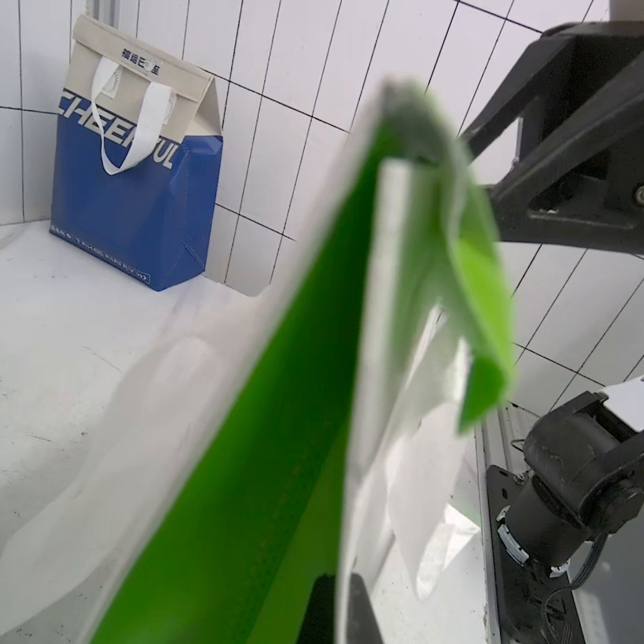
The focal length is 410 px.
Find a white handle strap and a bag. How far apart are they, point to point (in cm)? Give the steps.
White handle strap: pixel (156, 99), depth ≈ 48.8 cm
Bag: pixel (140, 148), depth ≈ 50.2 cm
Difference in the image plane ≈ 5.3 cm
Depth difference = 50.2 - 48.8 = 1.4 cm
Total distance = sqrt(difference in the image plane^2 + depth difference^2) = sqrt(5.3^2 + 1.4^2) = 5.5 cm
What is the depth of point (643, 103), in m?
0.131
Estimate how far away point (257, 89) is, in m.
0.593
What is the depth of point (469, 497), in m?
0.436
